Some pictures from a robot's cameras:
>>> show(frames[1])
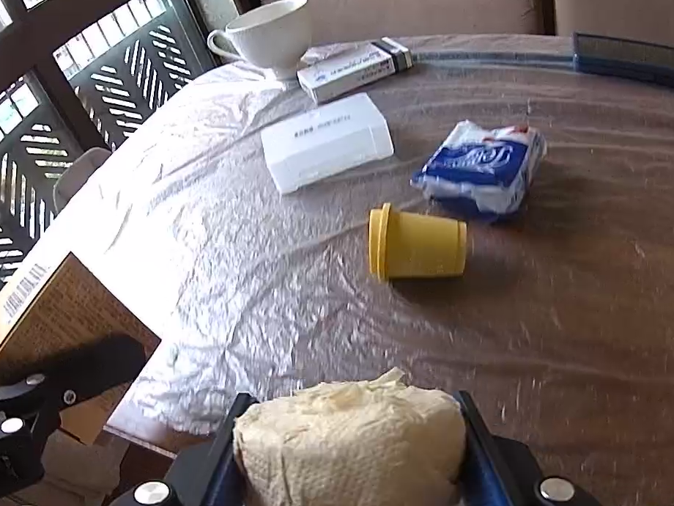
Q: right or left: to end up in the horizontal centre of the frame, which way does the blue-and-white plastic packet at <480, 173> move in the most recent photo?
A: left
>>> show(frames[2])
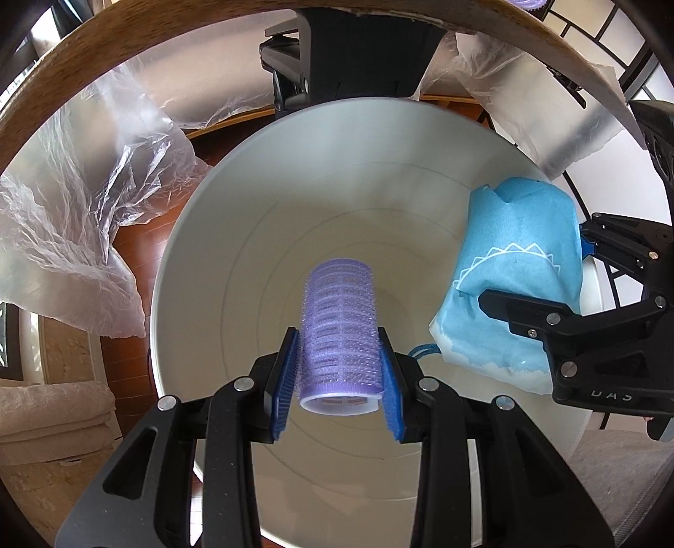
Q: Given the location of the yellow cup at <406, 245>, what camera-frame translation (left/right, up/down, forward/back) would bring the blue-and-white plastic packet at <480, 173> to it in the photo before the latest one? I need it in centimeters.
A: 3.8 to the left, then 3.8 down, then 1.3 back
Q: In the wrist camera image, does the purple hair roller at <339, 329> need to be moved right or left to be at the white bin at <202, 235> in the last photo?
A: left
